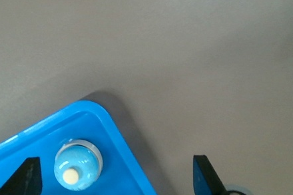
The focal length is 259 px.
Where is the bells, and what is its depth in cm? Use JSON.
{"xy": [78, 166], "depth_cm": 32.3}
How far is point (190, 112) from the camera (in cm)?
34.4
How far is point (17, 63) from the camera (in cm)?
35.4
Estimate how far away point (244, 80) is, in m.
0.33
